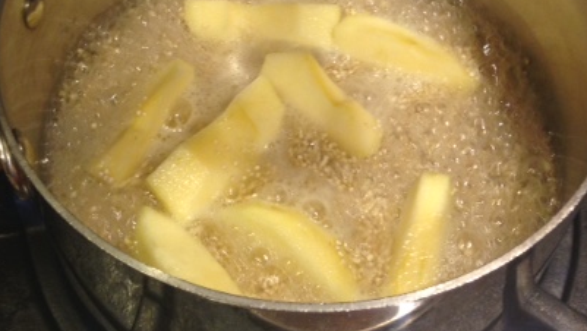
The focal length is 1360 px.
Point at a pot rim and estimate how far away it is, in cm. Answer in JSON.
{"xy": [283, 303], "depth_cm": 36.1}
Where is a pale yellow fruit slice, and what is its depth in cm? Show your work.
Position in the image: (262, 21)
Endpoints: (185, 18), (334, 25)
Size in the image = √((334 − 185)² + (25 − 18)²) = 149 px
Physical size ≈ 5.8 cm
Distance = focal length × physical size / size in the image = 1360 × 5.8 / 149 = 52.9 cm
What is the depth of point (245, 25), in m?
0.529
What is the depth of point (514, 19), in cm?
52.2
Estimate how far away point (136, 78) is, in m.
0.518
